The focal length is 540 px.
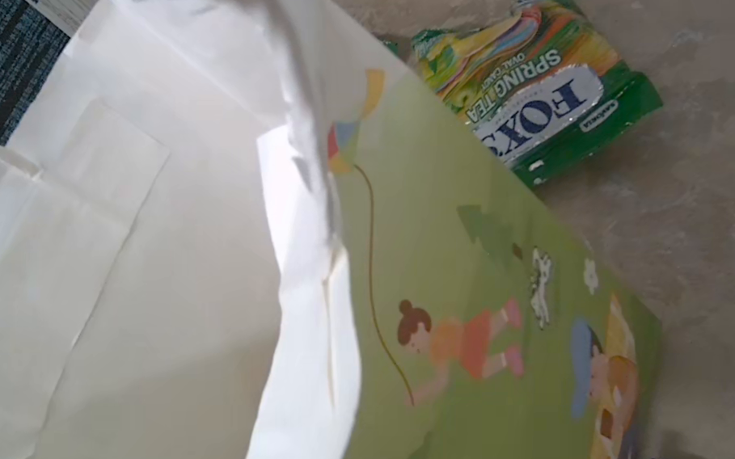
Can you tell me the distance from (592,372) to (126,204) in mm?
196

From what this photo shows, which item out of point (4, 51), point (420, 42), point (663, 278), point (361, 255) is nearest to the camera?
point (361, 255)

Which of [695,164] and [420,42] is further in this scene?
[420,42]

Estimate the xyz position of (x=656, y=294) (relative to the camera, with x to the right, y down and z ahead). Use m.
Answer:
(0.149, 0.032, 0.301)

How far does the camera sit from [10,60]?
0.63 m

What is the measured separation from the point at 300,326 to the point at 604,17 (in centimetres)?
37.5

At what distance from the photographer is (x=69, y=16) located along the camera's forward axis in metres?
0.69

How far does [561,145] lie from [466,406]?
23.6 centimetres

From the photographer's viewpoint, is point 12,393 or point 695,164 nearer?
point 12,393

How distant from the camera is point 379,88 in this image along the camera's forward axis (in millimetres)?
137

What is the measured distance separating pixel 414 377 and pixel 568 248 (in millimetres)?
102

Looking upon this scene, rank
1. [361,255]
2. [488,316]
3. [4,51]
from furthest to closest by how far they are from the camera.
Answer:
[4,51]
[488,316]
[361,255]

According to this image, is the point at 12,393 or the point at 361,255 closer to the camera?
the point at 361,255

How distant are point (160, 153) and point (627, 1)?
13.41 inches

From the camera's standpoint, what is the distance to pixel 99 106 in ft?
0.66

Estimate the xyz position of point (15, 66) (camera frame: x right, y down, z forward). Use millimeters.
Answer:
(-438, -189, 639)

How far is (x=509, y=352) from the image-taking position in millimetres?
172

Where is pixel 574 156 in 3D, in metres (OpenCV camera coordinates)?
(0.123, -0.041, 0.344)

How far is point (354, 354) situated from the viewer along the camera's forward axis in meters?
0.11

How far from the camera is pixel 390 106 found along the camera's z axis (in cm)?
13.9

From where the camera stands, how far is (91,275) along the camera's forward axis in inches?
8.23

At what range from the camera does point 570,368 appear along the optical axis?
0.21 metres

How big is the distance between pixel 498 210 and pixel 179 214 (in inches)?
5.29
